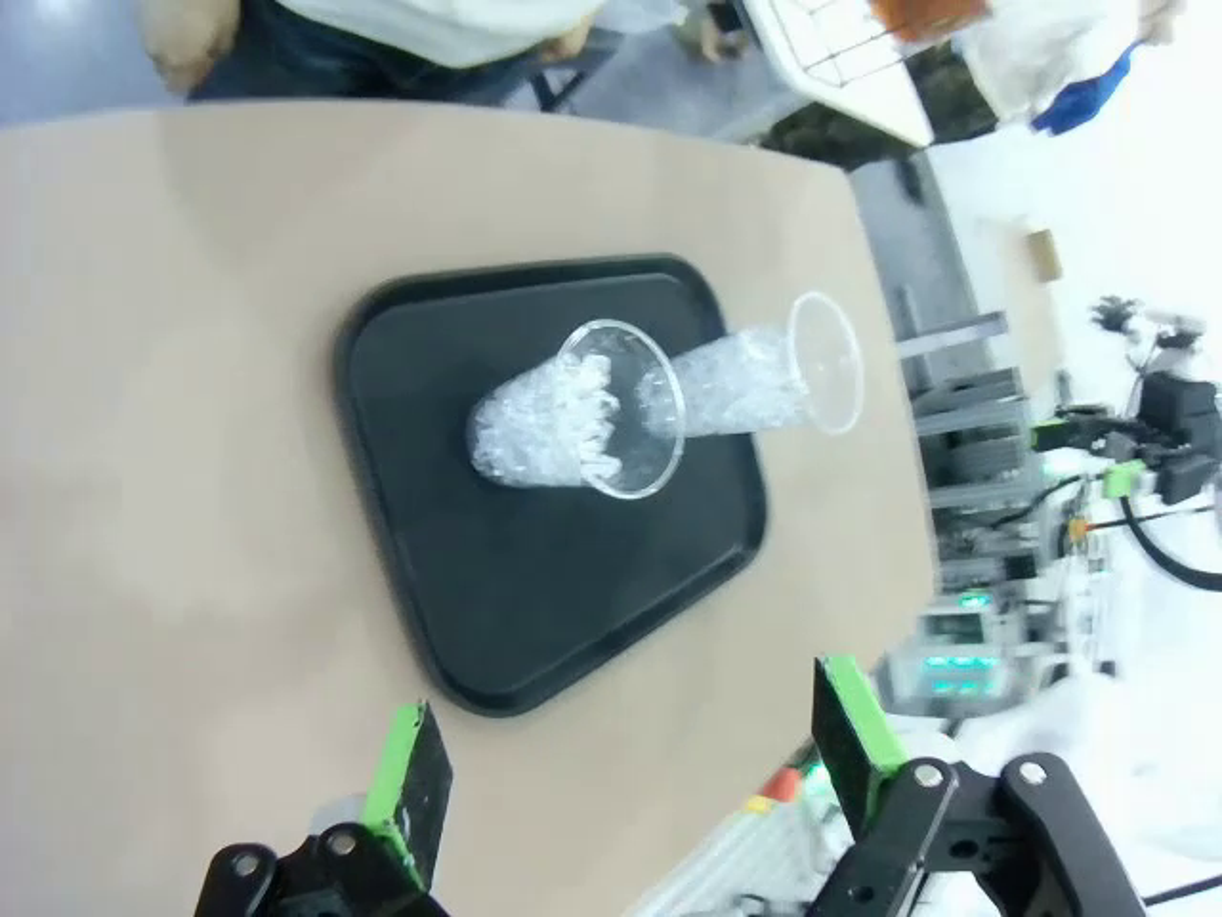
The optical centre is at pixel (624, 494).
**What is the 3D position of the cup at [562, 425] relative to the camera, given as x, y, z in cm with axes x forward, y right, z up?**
(33.5, -3.2, 3.6)

